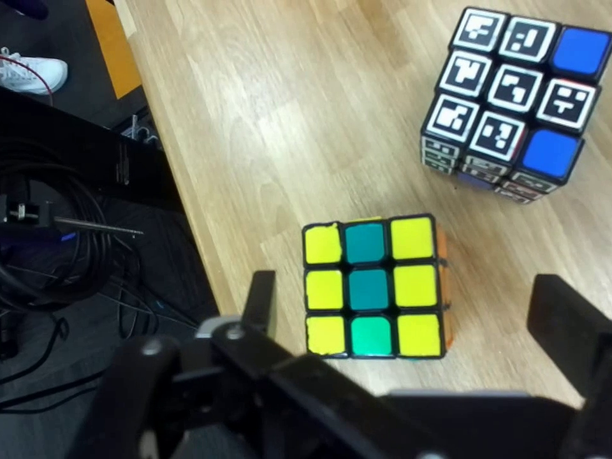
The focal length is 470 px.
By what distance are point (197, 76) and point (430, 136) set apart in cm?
16.9

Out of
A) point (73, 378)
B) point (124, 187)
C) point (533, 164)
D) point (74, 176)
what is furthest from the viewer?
point (73, 378)

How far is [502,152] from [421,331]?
0.070 metres

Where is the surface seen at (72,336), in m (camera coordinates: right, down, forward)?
(-0.592, 0.273, 1.205)

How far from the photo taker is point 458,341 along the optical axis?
0.218 metres

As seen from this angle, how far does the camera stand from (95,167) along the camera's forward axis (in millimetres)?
586

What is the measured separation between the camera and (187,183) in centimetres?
28.2

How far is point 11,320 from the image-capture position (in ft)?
4.193

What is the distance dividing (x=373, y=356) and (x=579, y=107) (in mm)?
113

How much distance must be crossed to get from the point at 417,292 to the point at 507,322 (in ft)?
0.230

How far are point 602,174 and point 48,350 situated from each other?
1.329m

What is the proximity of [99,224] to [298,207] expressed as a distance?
324 mm

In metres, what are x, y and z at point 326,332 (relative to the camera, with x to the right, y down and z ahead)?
(0.008, 0.040, 0.180)

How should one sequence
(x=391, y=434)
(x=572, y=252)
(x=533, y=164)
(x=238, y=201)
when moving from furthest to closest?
1. (x=238, y=201)
2. (x=572, y=252)
3. (x=533, y=164)
4. (x=391, y=434)

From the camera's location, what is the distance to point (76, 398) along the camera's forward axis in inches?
47.47

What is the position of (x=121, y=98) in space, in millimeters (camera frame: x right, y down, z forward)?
(-471, -335, 1213)

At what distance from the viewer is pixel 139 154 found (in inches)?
26.36

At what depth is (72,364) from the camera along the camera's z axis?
119.9 centimetres

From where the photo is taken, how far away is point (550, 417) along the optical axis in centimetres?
8.9

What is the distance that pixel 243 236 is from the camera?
0.869ft

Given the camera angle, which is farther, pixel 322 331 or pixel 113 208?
pixel 113 208

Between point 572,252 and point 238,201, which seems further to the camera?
point 238,201

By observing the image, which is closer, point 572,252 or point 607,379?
point 607,379
